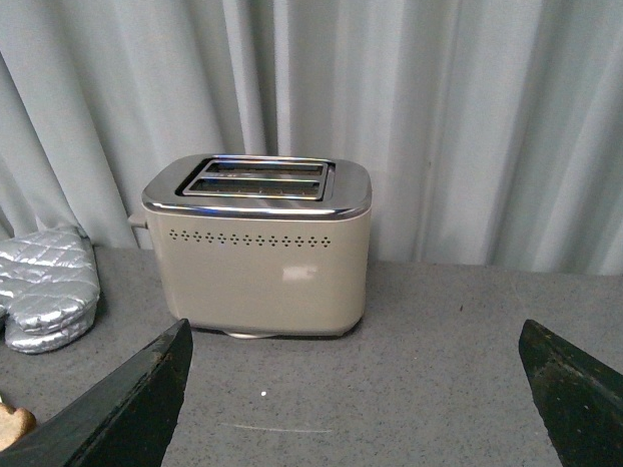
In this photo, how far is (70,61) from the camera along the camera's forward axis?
549 mm

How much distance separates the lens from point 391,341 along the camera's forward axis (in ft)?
1.580

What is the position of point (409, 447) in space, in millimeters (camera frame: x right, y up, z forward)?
(91, -199, 364)

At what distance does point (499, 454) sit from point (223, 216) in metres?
0.342

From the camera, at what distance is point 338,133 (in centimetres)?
60.3

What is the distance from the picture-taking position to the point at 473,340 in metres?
0.482

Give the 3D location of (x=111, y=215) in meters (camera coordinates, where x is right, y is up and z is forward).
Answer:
(-0.325, 0.029, 0.649)

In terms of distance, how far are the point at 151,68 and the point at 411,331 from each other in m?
0.472

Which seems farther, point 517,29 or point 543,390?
point 517,29

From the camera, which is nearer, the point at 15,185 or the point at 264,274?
the point at 264,274

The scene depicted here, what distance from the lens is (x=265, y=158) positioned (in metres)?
0.511

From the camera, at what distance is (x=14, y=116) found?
563 millimetres

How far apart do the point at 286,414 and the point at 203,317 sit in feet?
0.507

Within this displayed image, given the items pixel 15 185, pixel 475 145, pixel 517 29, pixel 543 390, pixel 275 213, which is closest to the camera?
pixel 543 390

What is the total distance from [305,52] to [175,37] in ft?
0.542

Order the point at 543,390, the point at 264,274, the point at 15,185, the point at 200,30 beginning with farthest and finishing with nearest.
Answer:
the point at 15,185, the point at 200,30, the point at 264,274, the point at 543,390

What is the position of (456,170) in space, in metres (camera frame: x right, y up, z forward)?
(0.216, 0.093, 0.593)

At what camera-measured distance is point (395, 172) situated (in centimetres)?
58.3

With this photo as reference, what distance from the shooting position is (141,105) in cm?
56.4

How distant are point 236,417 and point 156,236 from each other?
0.206 m

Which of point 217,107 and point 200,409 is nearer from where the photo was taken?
point 200,409

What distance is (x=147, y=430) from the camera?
0.077 metres

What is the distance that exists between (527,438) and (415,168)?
14.68 inches
